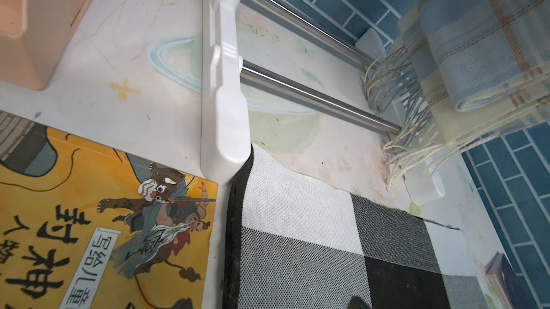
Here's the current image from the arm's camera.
By how much, and which way, is the scarf at column 302, row 254 off to the side of the gripper (inches)? Count right as positive.
1.3
Is the target, the picture book at column 45, row 220, left or right of where the fingers are?
left
What depth does the camera see the picture book at column 45, row 220 at (inches)?
5.2
